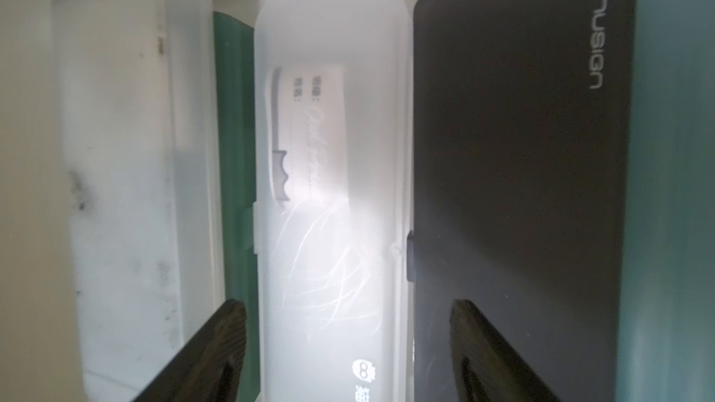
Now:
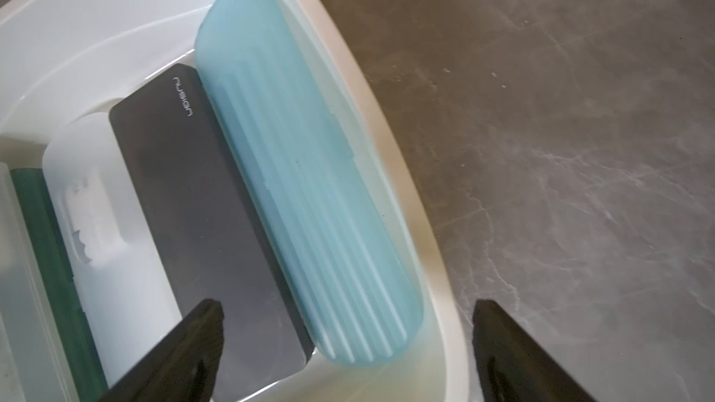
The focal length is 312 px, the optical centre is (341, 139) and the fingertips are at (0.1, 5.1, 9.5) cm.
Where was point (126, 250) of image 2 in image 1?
[345, 213]
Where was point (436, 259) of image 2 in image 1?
out of view
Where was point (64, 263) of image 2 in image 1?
[247, 178]
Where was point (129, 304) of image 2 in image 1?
[320, 280]
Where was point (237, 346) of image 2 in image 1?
out of view
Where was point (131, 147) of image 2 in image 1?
[436, 87]
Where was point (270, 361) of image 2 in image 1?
out of view
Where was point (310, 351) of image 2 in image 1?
out of view
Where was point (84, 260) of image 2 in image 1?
[279, 195]
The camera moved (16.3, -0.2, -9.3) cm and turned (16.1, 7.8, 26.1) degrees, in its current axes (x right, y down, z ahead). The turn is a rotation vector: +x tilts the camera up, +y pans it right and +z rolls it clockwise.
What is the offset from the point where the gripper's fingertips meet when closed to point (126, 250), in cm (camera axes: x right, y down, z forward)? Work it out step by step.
In image 1: (345, 213)
Lens distortion: small
With the camera's turn undone = (345, 213) rotated by (-16.1, -7.8, -26.1) degrees = (359, 311)
Shift in x = 359 − 126 = 233 px
Pixels from centre = 359 − 341 = 18 px
Depth = (focal length × move right − pixels from centre × move ahead) ÷ shift = (312 × 16.3 − 18 × (-9.3)) ÷ 233 = (5085.6 − (-167.4)) ÷ 233 = 5253 ÷ 233 = 22.5 cm
Right of the camera ≈ -15.6 cm
Down from the camera ≈ 7.6 cm
Offset = (right, down, depth) − fingertips = (-15.6, 7.6, 22.5) − (0.1, 5.1, 9.5) = (-15.7, 2.5, 13.0) cm
If I closed now, would that point be between the fingertips? no
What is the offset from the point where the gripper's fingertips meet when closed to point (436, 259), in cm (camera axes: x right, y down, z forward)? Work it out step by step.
In image 1: out of view, so can't triangulate
Depth by eye ≈ 12.5 cm
Right of the camera ≈ 3.8 cm
Down from the camera ≈ 4.5 cm
Offset = (right, down, depth) − fingertips = (3.8, 4.5, 12.5) − (0.1, 5.1, 9.5) = (3.7, -0.6, 3.0) cm
If I closed now, would that point be between the fingertips? no
